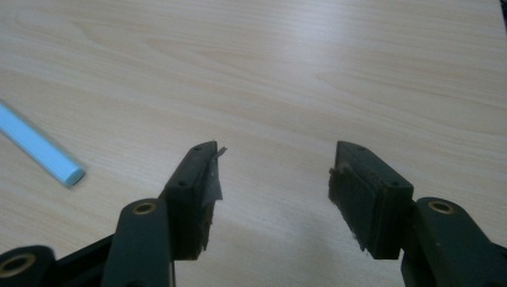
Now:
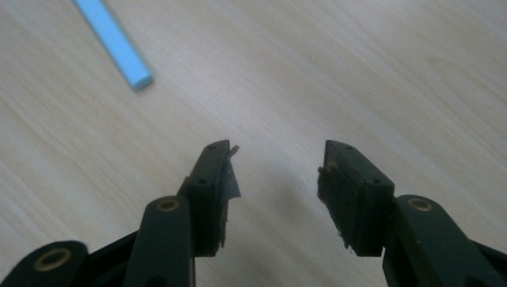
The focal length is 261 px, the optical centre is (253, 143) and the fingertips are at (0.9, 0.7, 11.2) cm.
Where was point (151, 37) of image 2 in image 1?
[78, 140]
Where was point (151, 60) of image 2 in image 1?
[81, 157]
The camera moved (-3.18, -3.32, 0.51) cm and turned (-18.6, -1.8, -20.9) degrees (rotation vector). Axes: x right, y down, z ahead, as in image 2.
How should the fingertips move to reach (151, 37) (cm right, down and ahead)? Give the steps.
Match in image 1: (78, 140)
Lens distortion: small
With the camera's turn undone = (78, 140) rotated by (18.6, 1.8, 20.9) degrees = (102, -13)
Parallax in y = -13 - 37 = -50 px
Pixels from centre = -13 - 143 = -156 px
Depth = (focal length × move down - pixels from centre × move ahead) / parallax = (261 × (-3.32) - (-156) × 0.51) / (-50) = (-866.52 - (-79.56)) / (-50) = -786.96 / (-50) = 15.7 cm
Right of the camera = (x - centre x) × depth / focal length = (151 - 253) × 15.7 / 261 = -6.1 cm
Down from the camera = (y - centre y) × depth / focal length = (37 - 143) × 15.7 / 261 = -6.4 cm
From the fingertips = (right, down, depth) - fingertips = (-6.1, -6.4, 15.7) - (0.9, 0.7, 11.2) = (-7.0, -7.1, 4.5) cm
Is that point where the fingertips would close? no
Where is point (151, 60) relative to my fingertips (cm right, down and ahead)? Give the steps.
Match in image 1: (81, 157)
Lens distortion: small
With the camera's turn undone = (81, 157) rotated by (18.6, 1.8, 20.9) degrees = (102, 7)
Parallax in y = 7 - 60 = -53 px
Pixels from centre = 7 - 143 = -136 px
Depth = (focal length × move down - pixels from centre × move ahead) / parallax = (261 × (-3.32) - (-136) × 0.51) / (-53) = (-866.52 - (-69.36)) / (-53) = -797.16 / (-53) = 15.0 cm
Right of the camera = (x - centre x) × depth / focal length = (151 - 253) × 15.0 / 261 = -5.9 cm
Down from the camera = (y - centre y) × depth / focal length = (60 - 143) × 15.0 / 261 = -4.8 cm
From the fingertips = (right, down, depth) - fingertips = (-5.9, -4.8, 15.0) - (0.9, 0.7, 11.2) = (-6.8, -5.5, 3.8) cm
Is that point where the fingertips would close? no
